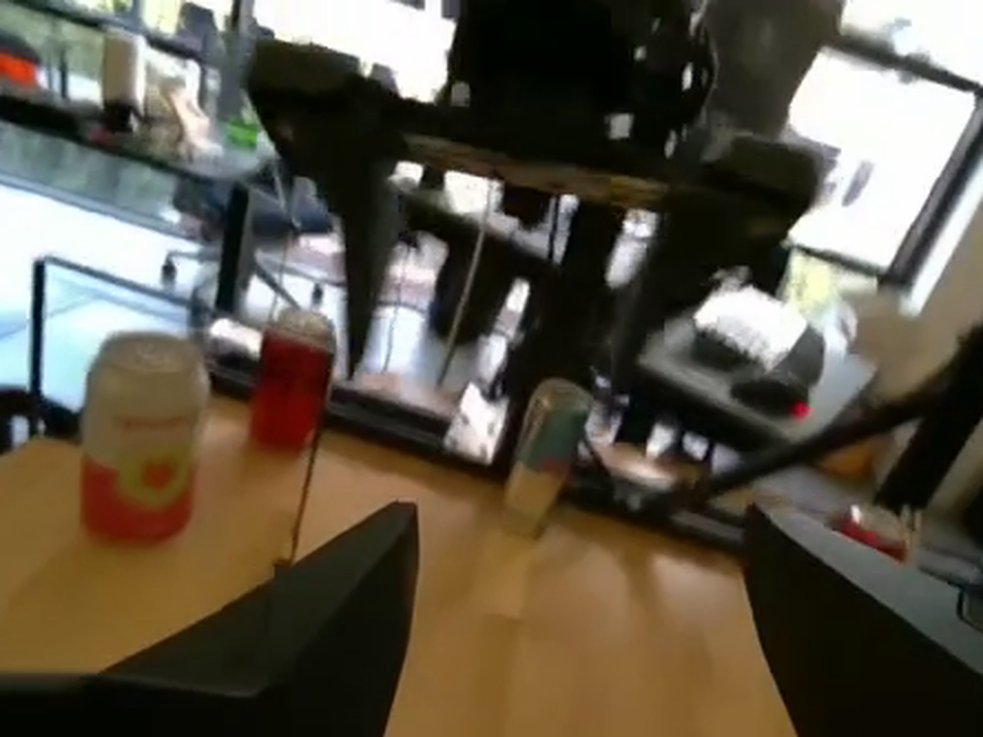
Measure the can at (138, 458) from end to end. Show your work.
Real size ≈ 13.0 cm
Endpoints: (128, 538), (154, 334)
Size in pixels = √((154 − 128)² + (538 − 334)²) = 206 px
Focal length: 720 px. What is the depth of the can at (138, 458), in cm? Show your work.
Depth = focal length × real size / size in pixels = 720 × 13.0 / 206 = 45.4 cm
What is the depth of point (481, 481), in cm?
72.1
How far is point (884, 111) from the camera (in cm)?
306.0
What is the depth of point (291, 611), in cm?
6.9
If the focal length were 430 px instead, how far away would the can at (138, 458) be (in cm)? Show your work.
Depth = focal length × real size / size in pixels = 430 × 13.0 / 206 = 27.1 cm
